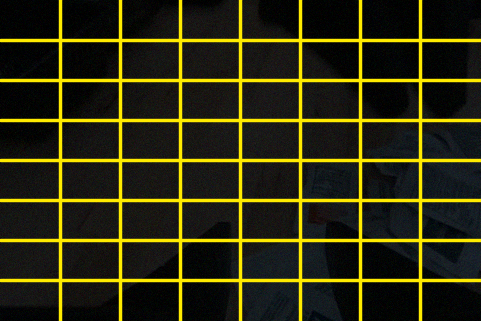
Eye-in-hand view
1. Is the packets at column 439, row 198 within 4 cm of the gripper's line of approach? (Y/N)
N
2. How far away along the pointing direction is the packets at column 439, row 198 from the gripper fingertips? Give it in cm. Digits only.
7.8
